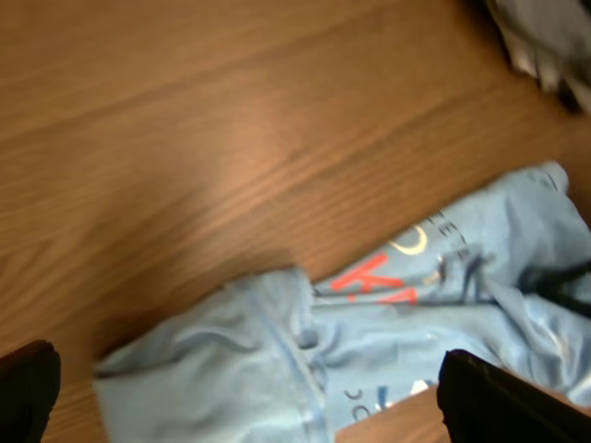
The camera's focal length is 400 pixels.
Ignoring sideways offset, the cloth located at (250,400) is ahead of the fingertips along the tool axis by 150 mm.
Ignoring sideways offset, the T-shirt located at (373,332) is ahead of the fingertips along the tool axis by 200 mm.
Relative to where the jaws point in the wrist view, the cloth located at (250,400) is 193 mm down.
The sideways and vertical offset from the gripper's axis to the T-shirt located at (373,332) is 107 mm to the right and 167 mm down.
